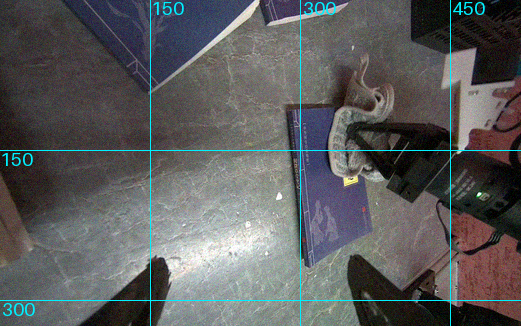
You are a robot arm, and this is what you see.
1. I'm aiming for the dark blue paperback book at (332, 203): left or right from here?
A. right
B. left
A
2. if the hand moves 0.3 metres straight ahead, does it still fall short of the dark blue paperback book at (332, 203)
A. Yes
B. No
B
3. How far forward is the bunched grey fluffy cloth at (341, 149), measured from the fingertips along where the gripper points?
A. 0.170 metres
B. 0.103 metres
A
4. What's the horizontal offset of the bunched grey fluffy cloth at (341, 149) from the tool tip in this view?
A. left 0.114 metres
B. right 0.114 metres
B
